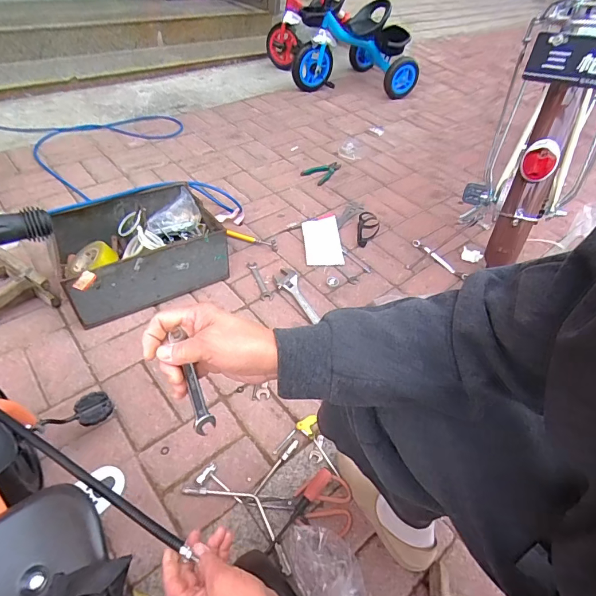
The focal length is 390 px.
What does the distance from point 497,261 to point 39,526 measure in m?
0.760

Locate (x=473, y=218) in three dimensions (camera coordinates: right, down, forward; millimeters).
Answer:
(434, -198, 960)

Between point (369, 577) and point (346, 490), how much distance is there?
0.457 ft

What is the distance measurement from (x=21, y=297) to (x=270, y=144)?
1075 mm

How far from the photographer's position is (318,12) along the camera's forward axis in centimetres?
167.0

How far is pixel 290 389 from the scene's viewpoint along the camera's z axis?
361mm

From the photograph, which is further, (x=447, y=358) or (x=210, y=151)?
(x=210, y=151)

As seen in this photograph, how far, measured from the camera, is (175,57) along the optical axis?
1.895m

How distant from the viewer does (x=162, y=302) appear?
1013 mm

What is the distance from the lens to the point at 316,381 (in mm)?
357

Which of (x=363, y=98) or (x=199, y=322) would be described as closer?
(x=199, y=322)

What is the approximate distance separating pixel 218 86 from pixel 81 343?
1.514m

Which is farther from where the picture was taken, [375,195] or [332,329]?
[375,195]

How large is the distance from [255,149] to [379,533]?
4.563ft

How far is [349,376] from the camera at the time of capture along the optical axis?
1.136 feet

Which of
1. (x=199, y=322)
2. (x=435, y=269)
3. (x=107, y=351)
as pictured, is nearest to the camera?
(x=199, y=322)

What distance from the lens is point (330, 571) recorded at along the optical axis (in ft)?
2.157

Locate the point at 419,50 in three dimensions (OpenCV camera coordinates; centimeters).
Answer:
(67.1, -136.8, 214.5)

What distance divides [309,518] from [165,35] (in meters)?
2.271

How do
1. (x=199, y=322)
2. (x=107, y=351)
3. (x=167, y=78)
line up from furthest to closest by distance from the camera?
(x=167, y=78)
(x=107, y=351)
(x=199, y=322)

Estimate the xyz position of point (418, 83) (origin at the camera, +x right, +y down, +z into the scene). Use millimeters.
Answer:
(626, -1114, 2012)

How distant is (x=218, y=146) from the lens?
156.5 centimetres

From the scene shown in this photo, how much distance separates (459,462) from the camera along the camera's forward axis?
0.404 meters
